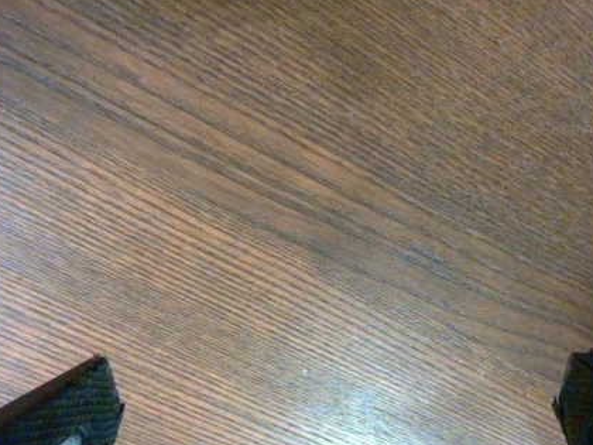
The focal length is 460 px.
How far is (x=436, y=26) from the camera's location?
0.460ft

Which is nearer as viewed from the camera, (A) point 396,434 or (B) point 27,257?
(B) point 27,257

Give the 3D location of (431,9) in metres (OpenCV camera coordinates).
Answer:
(0.042, -0.067, 0.139)

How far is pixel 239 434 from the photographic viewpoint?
163 mm

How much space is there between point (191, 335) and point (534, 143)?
0.435 feet

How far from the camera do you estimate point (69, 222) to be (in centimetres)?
14.5

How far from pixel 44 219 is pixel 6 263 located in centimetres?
1.8

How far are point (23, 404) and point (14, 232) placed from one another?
0.272 ft

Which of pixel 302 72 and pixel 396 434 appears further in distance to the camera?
pixel 396 434

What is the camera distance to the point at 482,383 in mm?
167

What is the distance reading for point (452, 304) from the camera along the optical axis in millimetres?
159

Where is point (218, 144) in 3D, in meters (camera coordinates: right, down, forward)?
(-0.024, -0.024, 0.143)

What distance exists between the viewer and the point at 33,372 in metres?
0.154

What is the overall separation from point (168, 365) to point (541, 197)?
0.140 m

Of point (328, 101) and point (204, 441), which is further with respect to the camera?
point (204, 441)

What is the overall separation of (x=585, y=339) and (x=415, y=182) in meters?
0.094

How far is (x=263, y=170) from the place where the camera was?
146 mm

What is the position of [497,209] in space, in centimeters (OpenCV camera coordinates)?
(7.0, -0.4, 15.3)

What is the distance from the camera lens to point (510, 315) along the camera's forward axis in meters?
0.162

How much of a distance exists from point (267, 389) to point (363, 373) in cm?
3.4

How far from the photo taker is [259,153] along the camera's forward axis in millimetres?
145
